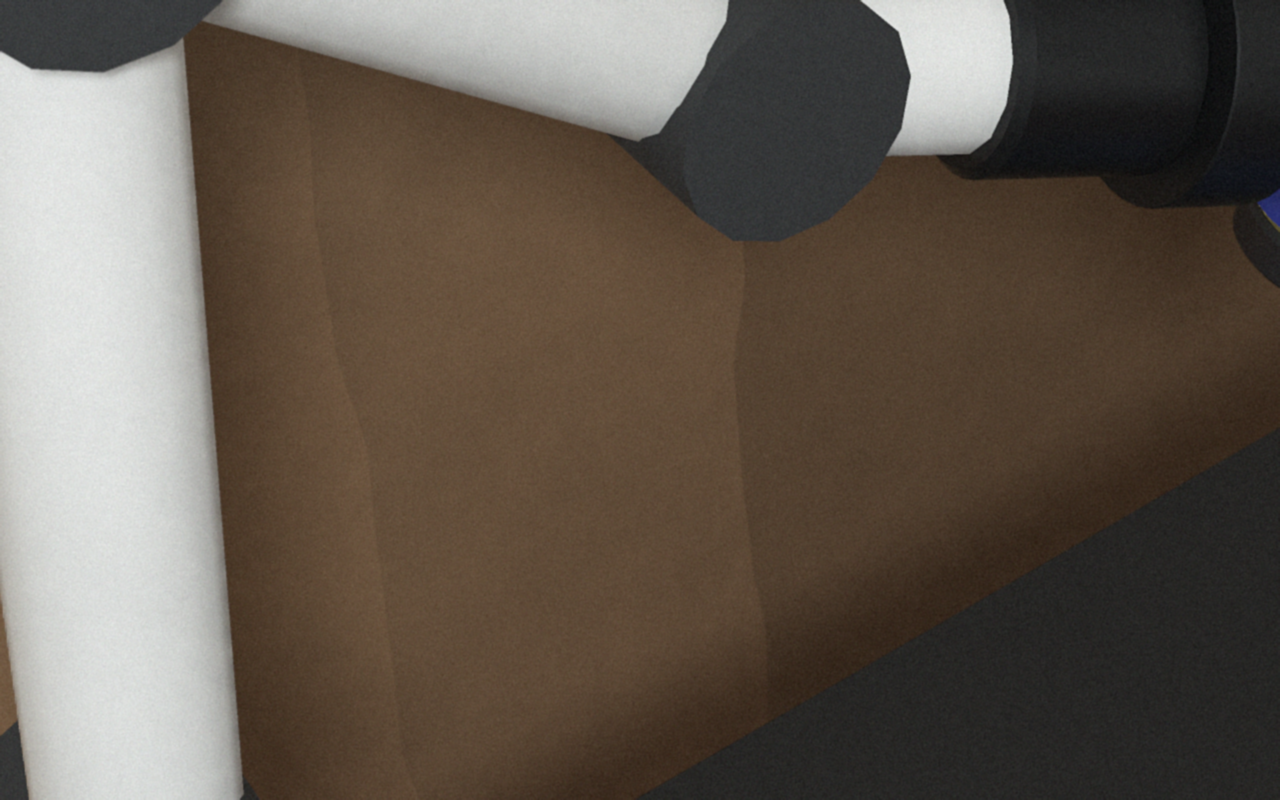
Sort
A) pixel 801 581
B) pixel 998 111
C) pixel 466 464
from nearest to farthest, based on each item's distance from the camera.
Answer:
pixel 998 111 → pixel 466 464 → pixel 801 581

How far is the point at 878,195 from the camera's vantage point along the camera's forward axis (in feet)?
4.236

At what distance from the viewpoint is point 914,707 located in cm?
99.3

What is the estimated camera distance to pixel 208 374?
659mm

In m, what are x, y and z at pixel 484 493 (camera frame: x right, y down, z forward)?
(-0.064, 0.039, 1.240)

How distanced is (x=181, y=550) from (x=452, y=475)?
0.560m

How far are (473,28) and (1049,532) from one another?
89.2cm

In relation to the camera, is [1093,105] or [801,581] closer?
[1093,105]

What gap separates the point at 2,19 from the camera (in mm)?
554

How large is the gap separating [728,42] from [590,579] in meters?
0.621

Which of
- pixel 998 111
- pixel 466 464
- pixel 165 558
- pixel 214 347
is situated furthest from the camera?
pixel 466 464

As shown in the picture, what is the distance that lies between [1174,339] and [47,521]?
917 millimetres

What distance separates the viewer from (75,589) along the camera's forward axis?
660mm

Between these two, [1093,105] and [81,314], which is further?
[1093,105]

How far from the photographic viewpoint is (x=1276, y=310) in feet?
4.980

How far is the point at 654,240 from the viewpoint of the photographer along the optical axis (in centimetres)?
122.3

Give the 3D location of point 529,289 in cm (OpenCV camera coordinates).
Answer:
(-4.4, -4.4, 119.5)

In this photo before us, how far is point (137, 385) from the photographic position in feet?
2.073

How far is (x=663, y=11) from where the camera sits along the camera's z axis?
27.39 inches

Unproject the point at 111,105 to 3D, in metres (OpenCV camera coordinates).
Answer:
(-0.104, -0.058, 0.591)

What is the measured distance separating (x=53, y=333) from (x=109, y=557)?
0.061 metres

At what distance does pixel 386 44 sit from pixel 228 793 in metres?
0.192

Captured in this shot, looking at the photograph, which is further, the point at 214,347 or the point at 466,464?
the point at 466,464
